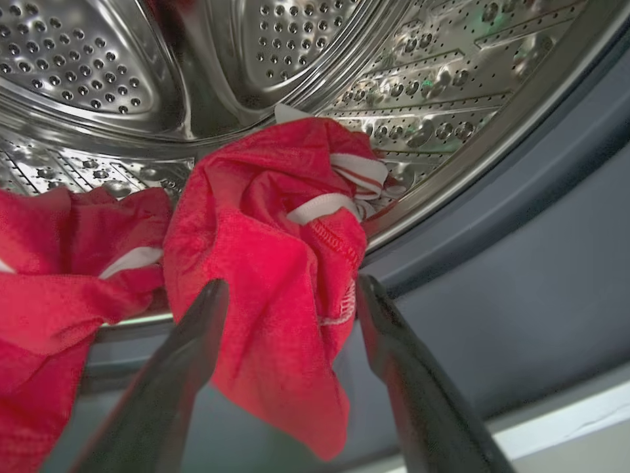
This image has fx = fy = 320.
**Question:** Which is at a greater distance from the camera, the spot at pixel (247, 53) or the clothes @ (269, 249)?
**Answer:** The spot at pixel (247, 53)

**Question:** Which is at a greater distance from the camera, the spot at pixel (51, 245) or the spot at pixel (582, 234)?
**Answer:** The spot at pixel (51, 245)

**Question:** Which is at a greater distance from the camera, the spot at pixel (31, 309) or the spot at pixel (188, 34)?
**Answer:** The spot at pixel (188, 34)

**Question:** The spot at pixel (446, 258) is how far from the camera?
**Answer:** 12.9 centimeters

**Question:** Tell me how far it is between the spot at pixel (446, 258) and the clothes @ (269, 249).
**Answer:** 7.0 centimeters

